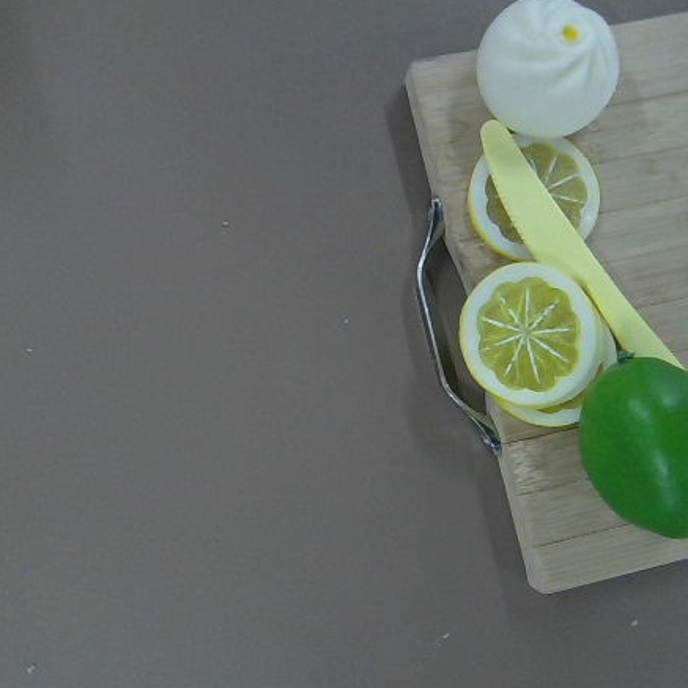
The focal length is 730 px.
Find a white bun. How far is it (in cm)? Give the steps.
Pixel: (548, 62)
Endpoints: (478, 77), (618, 55)
Apparent size = √((618 - 478)² + (77 - 55)²) = 142 px
Real size ≈ 5.8 cm
Distance from the camera = focal length × real size / apparent size = 730 × 5.8 / 142 = 29.8 cm
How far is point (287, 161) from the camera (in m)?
0.339
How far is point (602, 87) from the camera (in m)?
0.304
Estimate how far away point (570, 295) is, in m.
0.308
